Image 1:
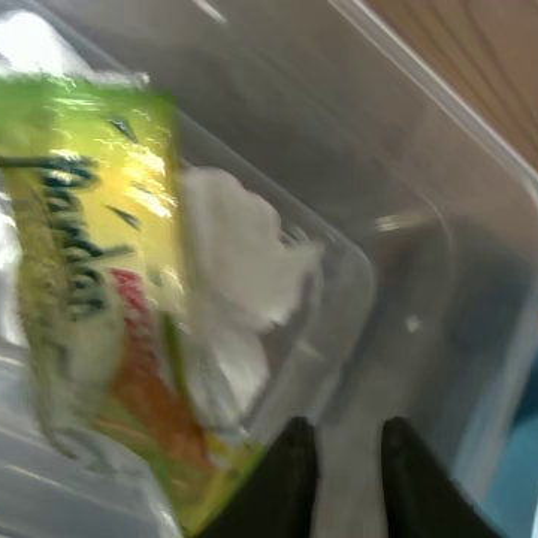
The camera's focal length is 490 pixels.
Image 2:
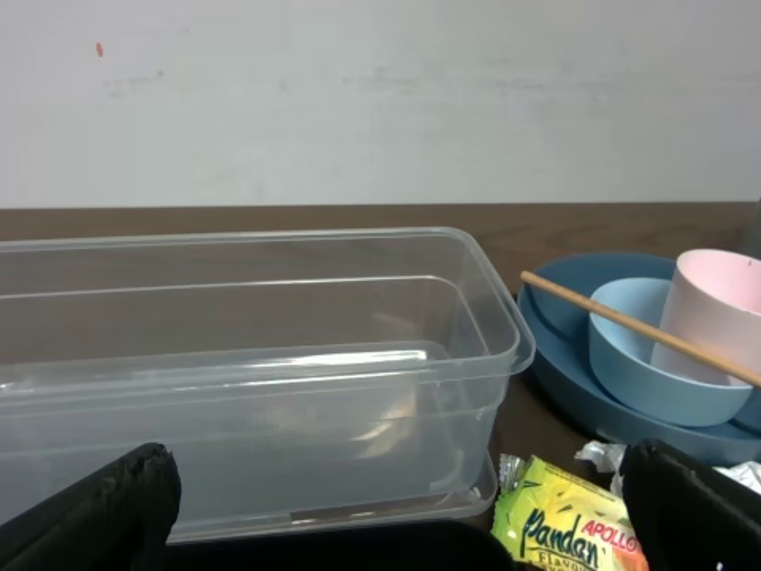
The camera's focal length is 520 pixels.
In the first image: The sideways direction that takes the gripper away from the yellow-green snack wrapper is right.
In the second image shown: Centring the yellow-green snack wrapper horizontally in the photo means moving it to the left.
